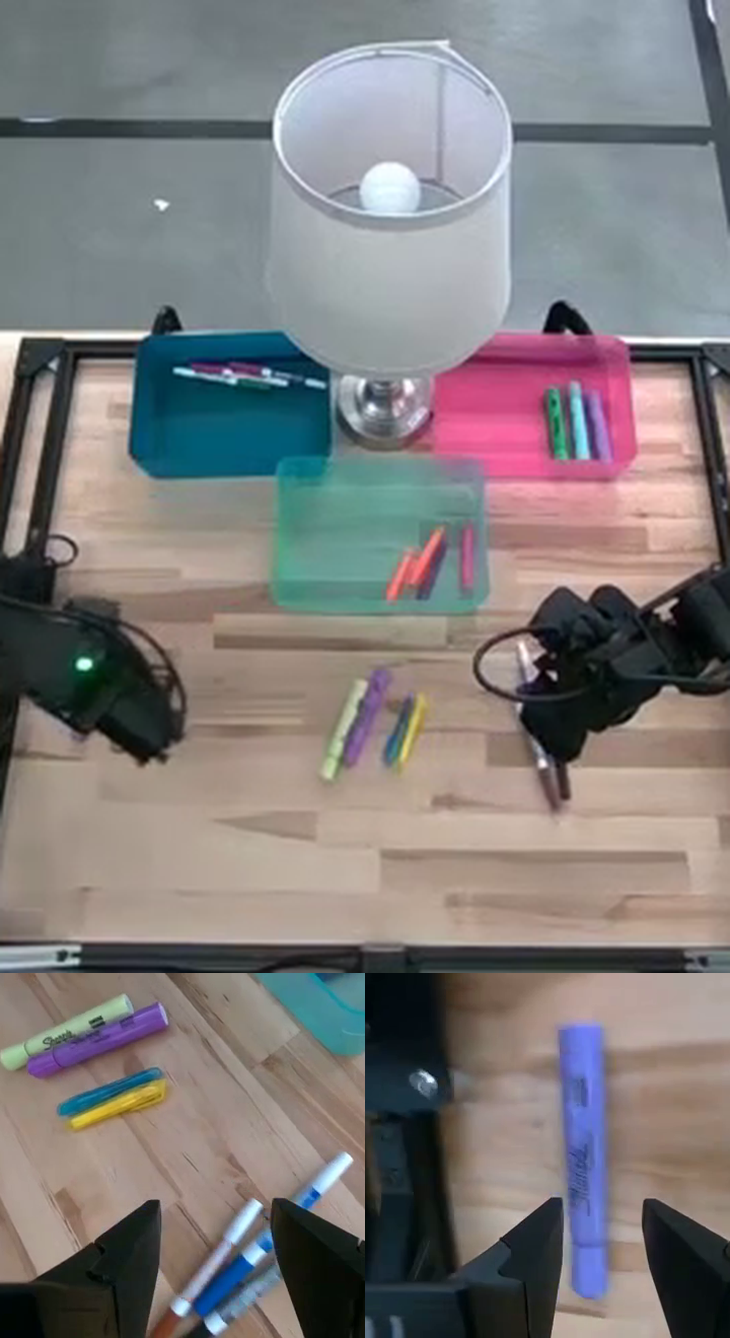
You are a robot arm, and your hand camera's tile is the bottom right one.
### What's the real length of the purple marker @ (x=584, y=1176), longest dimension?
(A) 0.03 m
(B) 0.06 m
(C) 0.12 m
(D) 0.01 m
C

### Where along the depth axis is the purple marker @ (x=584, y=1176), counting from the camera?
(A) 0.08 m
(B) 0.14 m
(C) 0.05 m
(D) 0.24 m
B

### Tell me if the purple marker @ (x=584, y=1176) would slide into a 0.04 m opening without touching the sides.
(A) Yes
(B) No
A

